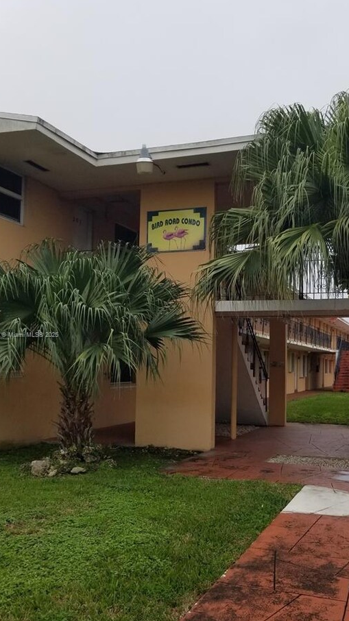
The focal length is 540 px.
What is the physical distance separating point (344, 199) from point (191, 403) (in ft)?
15.4

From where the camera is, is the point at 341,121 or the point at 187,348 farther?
the point at 187,348

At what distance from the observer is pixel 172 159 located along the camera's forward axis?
31.2ft

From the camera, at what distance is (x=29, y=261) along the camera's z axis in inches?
415

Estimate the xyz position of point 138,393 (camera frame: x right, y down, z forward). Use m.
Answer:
(-0.68, 1.60, 10.38)

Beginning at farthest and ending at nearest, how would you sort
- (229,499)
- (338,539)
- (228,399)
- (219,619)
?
1. (228,399)
2. (229,499)
3. (338,539)
4. (219,619)

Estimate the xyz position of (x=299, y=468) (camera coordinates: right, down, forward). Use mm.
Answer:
(1923, 2422, 8164)

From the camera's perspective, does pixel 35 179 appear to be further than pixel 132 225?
No

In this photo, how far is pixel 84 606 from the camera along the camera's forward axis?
11.4 feet

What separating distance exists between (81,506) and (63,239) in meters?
7.13

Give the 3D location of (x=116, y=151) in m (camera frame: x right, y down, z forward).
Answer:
(-1.03, -2.85, 9.89)

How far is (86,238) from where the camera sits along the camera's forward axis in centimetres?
1277

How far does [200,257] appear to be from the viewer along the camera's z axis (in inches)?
400

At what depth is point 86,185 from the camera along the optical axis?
1114 centimetres

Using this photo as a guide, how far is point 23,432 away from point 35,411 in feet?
1.67

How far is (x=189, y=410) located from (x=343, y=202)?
15.6 feet

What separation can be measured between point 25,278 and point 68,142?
2735mm

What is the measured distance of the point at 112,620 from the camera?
328cm

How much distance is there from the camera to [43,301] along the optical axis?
764cm

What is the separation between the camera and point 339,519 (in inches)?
216

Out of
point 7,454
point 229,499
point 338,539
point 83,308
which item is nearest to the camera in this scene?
point 338,539

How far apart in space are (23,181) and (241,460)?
21.6ft

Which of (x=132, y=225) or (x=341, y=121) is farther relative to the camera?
(x=132, y=225)
